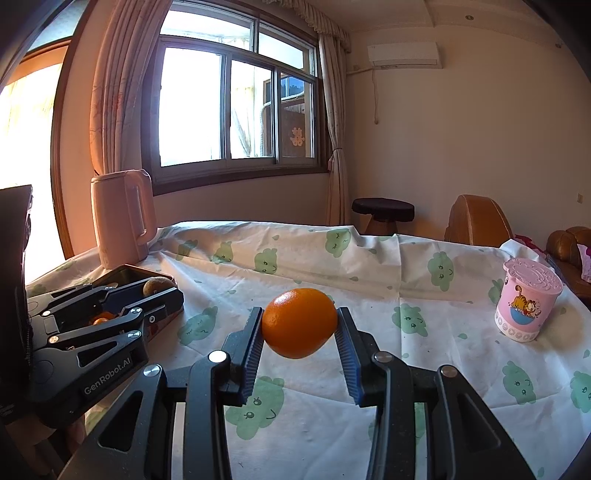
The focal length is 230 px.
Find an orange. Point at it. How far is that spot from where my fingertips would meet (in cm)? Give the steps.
Where the fingertips would meet: at (299, 316), depth: about 12.9 cm
Orange: at (298, 322), depth: about 10.0 cm
Ahead = object depth - fingertip depth = 10.0 - 12.9 = -2.9 cm
Right of the fingertips: about -0.1 cm
Down from the fingertips: about -0.6 cm
Distance = sqrt(ahead^2 + right^2 + down^2) = sqrt((-2.9)^2 + (-0.1)^2 + (-0.6)^2) = 3.0 cm
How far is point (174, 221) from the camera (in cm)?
117.8
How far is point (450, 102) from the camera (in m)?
1.476
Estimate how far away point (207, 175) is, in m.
1.280
